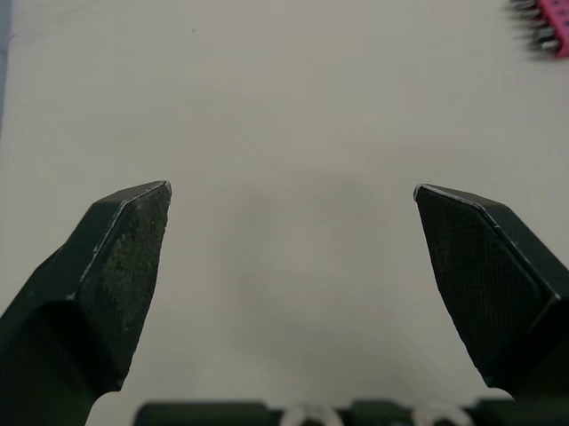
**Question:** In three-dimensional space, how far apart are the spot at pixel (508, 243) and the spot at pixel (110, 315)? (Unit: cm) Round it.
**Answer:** About 7 cm apart.

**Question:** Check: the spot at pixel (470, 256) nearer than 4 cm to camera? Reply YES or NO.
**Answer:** NO.

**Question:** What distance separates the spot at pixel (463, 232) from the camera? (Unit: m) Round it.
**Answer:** Around 0.08 m.

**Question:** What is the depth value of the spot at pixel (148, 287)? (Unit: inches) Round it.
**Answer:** The depth is 3 in.

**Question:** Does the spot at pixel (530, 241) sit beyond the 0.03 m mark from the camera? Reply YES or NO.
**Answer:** YES.

